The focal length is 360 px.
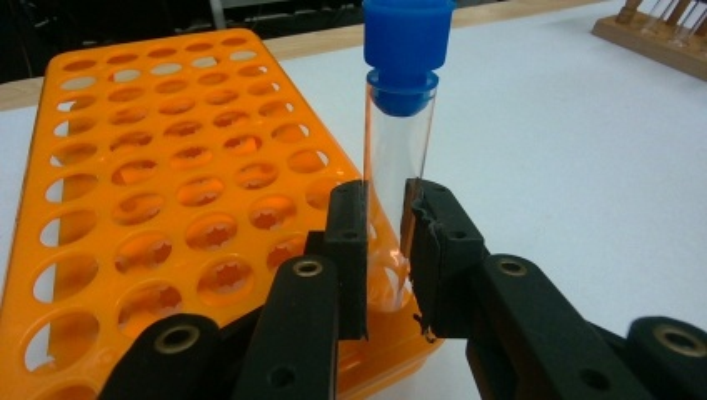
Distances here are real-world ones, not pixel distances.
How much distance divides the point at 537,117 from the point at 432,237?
245 mm

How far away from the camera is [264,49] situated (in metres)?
0.237

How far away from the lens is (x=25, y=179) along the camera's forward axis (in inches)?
5.72

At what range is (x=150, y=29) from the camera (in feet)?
4.657

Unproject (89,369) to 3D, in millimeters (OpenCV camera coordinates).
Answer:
(-71, 45, 96)

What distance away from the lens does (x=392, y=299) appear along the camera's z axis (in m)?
0.095

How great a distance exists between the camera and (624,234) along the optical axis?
7.73 inches

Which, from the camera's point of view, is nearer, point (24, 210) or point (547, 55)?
point (24, 210)

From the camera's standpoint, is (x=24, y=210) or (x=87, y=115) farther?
(x=87, y=115)

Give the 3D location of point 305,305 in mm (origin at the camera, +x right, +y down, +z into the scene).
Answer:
(-8, 18, 61)

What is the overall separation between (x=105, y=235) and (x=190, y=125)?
70 mm

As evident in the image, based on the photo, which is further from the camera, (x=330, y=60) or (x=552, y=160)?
(x=330, y=60)

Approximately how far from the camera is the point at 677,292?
6.78 inches

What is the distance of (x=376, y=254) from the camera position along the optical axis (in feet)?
0.287

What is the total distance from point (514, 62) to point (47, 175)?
1.170 feet

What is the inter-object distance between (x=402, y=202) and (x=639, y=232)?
19.0cm

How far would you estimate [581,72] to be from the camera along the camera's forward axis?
329 millimetres
